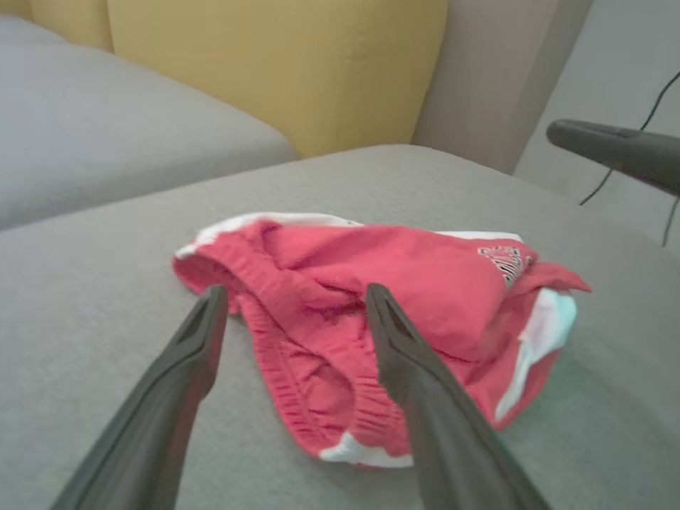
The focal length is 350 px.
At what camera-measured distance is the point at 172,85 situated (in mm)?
810

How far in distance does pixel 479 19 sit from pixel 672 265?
56.8 cm

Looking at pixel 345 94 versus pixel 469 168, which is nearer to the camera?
pixel 469 168

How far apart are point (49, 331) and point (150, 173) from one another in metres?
0.352

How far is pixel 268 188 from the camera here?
37.7cm

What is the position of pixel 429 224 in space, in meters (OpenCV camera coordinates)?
(0.089, -0.031, 0.363)

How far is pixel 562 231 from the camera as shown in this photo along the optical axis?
41.6 cm

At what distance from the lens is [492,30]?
70.9cm

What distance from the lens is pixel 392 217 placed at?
1.173 ft

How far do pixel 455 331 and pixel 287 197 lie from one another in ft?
0.777

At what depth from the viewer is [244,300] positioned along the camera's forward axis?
190mm

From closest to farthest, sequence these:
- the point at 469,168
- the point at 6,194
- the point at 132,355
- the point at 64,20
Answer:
the point at 132,355, the point at 6,194, the point at 469,168, the point at 64,20

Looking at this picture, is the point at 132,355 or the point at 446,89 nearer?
the point at 132,355

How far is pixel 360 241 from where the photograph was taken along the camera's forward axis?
0.754 feet

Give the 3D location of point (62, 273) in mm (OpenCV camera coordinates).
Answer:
(-193, 13, 216)

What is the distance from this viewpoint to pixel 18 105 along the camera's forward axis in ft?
1.705

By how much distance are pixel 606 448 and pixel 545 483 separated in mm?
56

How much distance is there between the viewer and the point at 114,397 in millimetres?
154

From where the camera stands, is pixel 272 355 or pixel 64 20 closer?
pixel 272 355

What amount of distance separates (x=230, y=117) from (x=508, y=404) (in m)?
0.683

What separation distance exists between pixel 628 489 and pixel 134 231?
36.5cm

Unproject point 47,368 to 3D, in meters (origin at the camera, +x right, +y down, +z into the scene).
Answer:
(-0.153, 0.060, 0.158)

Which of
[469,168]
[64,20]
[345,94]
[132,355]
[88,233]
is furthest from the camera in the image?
[64,20]
